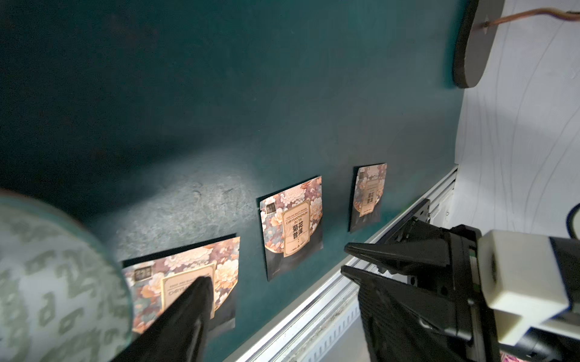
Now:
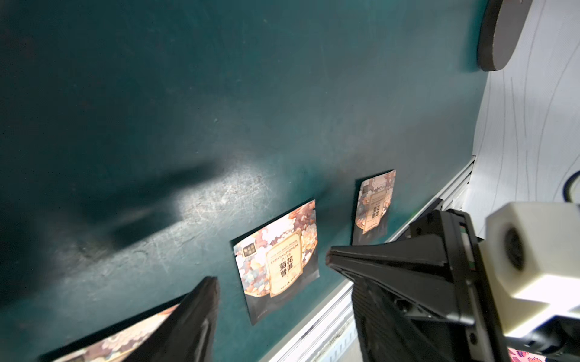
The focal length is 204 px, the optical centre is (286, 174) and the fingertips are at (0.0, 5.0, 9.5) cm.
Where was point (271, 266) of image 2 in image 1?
[286, 226]
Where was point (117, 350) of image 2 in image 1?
[172, 269]
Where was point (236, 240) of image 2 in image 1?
[261, 198]
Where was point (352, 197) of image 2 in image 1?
[350, 181]
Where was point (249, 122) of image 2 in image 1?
[274, 102]
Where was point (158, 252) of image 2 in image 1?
[208, 195]
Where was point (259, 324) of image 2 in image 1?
[273, 281]
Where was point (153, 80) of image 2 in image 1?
[219, 65]
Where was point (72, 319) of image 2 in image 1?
[147, 236]
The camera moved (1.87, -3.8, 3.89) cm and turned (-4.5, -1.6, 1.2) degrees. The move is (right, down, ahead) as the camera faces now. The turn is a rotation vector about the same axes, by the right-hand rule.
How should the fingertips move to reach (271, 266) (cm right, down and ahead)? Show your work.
In image 1: (286, 226)
Lens distortion: small
With the camera's turn undone = (286, 226) rotated by (4.5, 1.6, -1.2) degrees = (293, 209)
Shift in y = 209 - 266 = -57 px
Pixels from centre = 209 - 174 = 35 px
Depth = (focal length * move down - pixels from centre * move ahead) / shift = (204 * (-3.8) - 35 * 3.89) / (-57) = (-775.2 - 136.15) / (-57) = -911.35 / (-57) = 16.0 cm
Right of the camera: about -1.2 cm
Down from the camera: about 6.8 cm
Offset = (right, down, depth) - fingertips = (-1.2, 6.8, 16.0) - (0.0, 5.0, 9.5) = (-1.2, 1.8, 6.5) cm
Between the fingers? no
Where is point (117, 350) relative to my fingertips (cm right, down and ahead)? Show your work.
In image 1: (172, 269)
Lens distortion: small
With the camera's turn undone = (172, 269) rotated by (4.5, 1.6, -1.2) degrees = (185, 251)
Shift in y = 251 - 350 = -99 px
Pixels from centre = 251 - 174 = 77 px
Depth = (focal length * move down - pixels from centre * move ahead) / shift = (204 * (-3.8) - 77 * 3.89) / (-99) = (-775.2 - 299.53) / (-99) = -1074.73 / (-99) = 10.9 cm
Right of the camera: about -9.1 cm
Down from the camera: about 8.8 cm
Offset = (right, down, depth) - fingertips = (-9.1, 8.8, 10.9) - (0.0, 5.0, 9.5) = (-9.1, 3.8, 1.4) cm
Between the fingers? no
